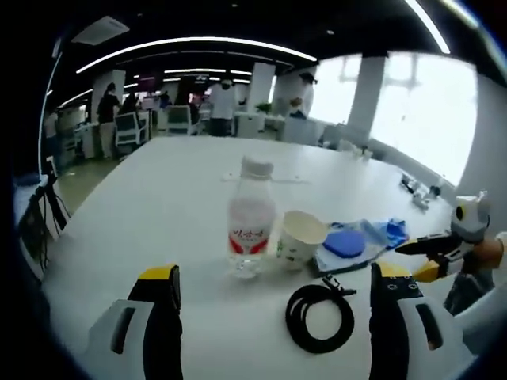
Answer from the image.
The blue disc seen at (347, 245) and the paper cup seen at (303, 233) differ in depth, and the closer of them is the paper cup.
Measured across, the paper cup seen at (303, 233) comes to 5.5cm.
